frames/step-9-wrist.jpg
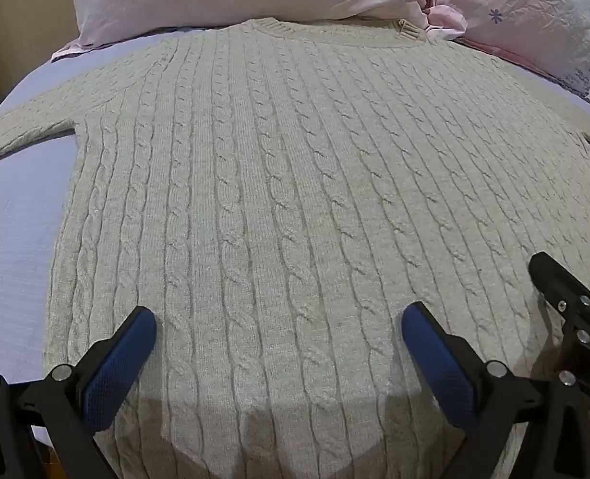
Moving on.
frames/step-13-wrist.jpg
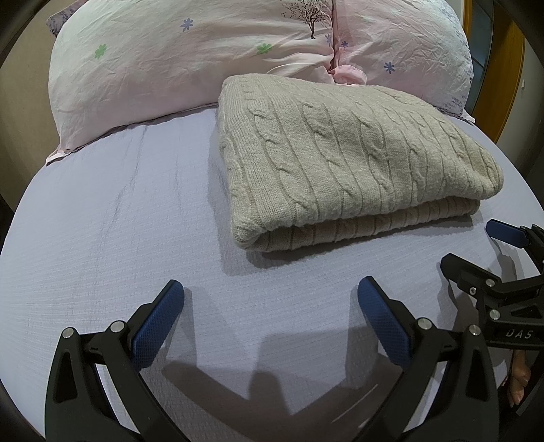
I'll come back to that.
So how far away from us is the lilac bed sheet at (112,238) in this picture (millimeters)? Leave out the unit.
131
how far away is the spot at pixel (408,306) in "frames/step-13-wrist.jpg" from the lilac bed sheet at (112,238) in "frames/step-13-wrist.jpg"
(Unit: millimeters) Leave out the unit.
215
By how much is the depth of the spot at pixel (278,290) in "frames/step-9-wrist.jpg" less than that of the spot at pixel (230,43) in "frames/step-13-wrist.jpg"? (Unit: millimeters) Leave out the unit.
85
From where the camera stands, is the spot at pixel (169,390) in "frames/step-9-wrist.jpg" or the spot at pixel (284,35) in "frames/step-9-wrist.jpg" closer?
spot at pixel (169,390) in "frames/step-9-wrist.jpg"
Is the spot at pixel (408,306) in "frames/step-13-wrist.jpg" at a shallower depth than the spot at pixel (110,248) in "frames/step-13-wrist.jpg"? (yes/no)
yes
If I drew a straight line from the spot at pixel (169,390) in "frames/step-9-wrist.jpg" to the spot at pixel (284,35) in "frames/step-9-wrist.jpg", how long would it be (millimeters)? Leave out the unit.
338
